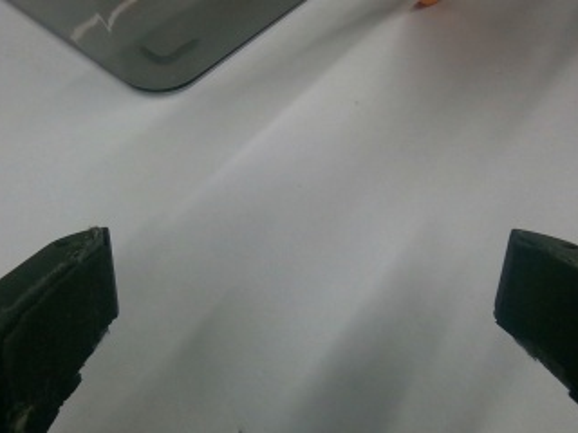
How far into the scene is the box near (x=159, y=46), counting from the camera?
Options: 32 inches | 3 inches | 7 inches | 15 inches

7 inches

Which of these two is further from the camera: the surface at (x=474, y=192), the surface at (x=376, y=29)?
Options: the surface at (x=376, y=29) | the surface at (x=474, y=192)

the surface at (x=376, y=29)

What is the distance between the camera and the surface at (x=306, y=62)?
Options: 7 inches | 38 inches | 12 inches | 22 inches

7 inches

